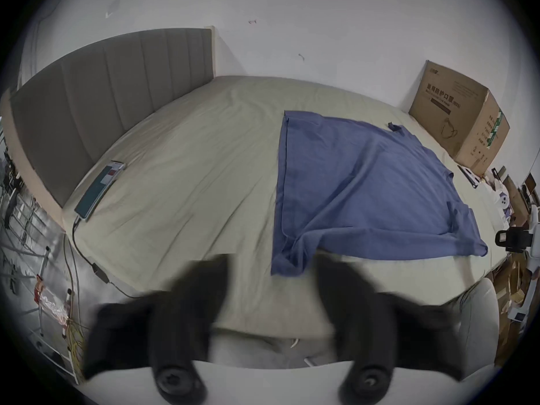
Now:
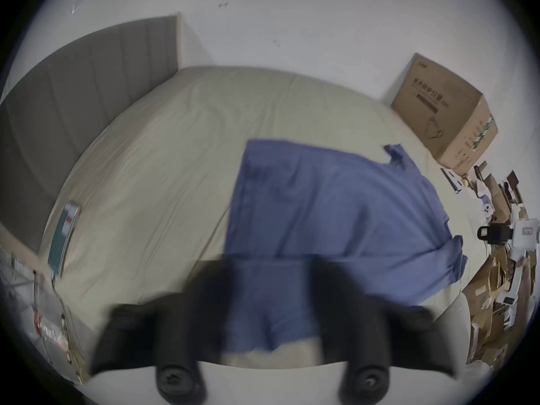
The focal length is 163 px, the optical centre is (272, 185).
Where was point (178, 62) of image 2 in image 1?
[213, 70]
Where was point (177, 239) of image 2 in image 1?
[226, 183]
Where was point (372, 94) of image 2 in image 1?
[391, 102]
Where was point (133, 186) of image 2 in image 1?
[184, 149]
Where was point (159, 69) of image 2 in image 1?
[197, 74]
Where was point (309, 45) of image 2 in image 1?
[331, 58]
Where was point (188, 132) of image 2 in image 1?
[233, 117]
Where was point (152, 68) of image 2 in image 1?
[192, 72]
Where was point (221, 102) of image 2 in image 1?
[259, 100]
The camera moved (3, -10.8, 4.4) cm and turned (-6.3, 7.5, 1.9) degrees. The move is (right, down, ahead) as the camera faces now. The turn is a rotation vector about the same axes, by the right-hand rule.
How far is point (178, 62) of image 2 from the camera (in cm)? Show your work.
Same point in image 1: (213, 70)
Lens distortion: too large to triangulate
Depth ≈ 69.7 cm
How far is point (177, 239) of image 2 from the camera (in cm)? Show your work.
Same point in image 1: (226, 183)
Lens distortion: too large to triangulate
Depth ≈ 21.0 cm
